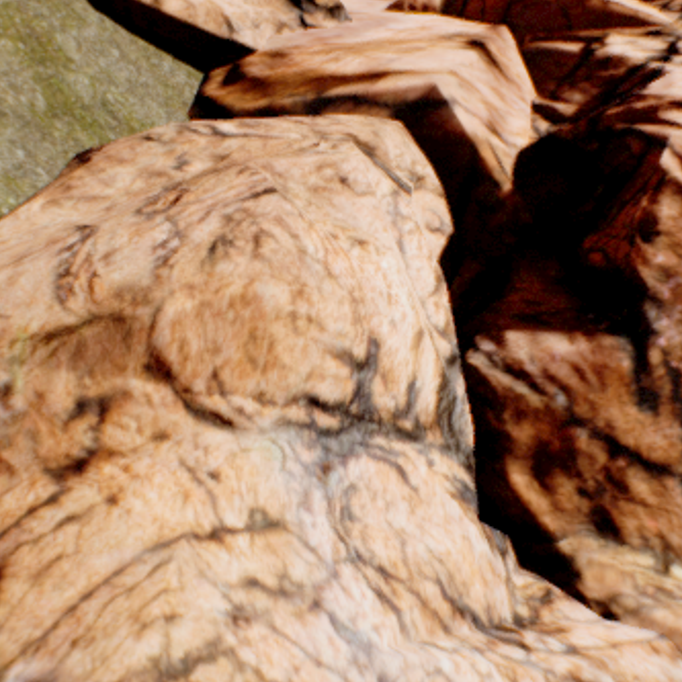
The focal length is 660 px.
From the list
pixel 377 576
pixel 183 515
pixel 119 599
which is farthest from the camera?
pixel 377 576

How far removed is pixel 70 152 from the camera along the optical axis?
883 centimetres

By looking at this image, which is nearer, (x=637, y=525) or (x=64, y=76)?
(x=637, y=525)

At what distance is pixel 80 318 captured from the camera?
555 centimetres

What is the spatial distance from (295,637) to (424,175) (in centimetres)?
708

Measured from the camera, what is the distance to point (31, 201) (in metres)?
7.64

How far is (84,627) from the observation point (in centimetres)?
369

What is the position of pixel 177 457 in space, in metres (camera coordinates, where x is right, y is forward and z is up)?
(-1.31, 5.27, -0.91)

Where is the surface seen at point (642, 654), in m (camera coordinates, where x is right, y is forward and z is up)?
(2.59, 5.98, -2.68)

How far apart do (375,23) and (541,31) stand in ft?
11.3

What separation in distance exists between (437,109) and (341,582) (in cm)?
752

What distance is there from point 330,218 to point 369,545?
3488mm

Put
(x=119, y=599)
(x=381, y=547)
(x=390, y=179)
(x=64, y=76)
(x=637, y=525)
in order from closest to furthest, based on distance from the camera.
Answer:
(x=119, y=599) < (x=381, y=547) < (x=637, y=525) < (x=390, y=179) < (x=64, y=76)

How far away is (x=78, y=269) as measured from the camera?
5909mm

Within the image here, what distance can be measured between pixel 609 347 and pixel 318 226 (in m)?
3.45

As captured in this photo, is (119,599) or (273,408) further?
(273,408)

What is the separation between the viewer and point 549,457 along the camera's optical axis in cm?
726

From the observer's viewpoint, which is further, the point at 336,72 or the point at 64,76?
the point at 336,72

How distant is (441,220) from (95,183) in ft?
15.7

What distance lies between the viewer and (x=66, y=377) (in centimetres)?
546

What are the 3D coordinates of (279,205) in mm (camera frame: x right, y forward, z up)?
(-599, 6212, 1319)

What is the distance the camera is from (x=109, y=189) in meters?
7.79

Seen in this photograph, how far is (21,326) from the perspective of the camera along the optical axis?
219 inches
